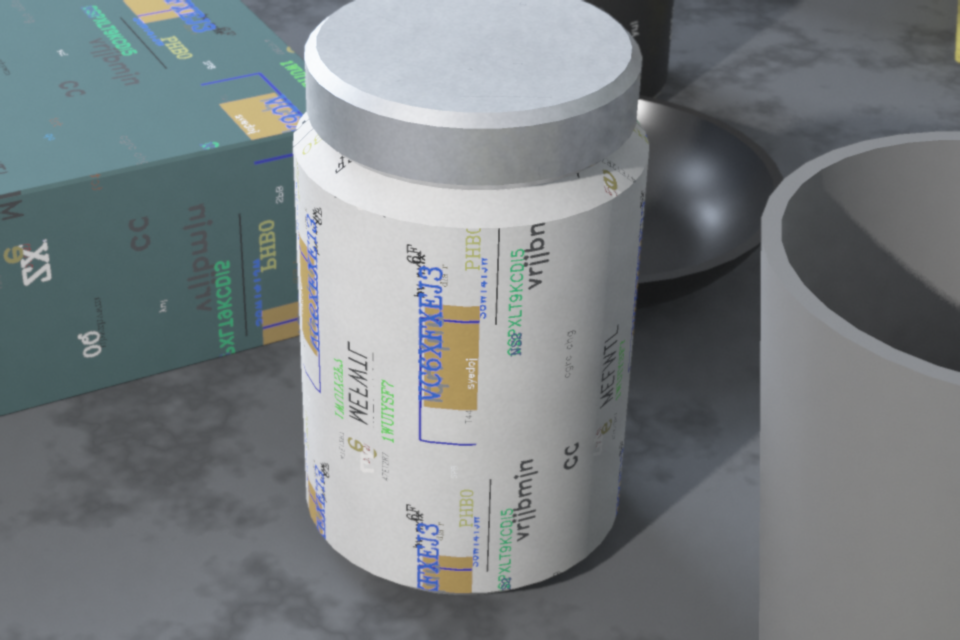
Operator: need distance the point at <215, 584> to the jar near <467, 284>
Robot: roughly 3.7 inches
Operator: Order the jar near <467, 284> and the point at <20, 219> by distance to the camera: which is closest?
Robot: the jar near <467, 284>
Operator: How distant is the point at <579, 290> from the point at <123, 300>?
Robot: roughly 5.2 inches
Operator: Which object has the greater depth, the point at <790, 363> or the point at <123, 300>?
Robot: the point at <123, 300>
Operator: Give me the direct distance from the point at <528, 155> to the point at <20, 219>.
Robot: roughly 5.3 inches
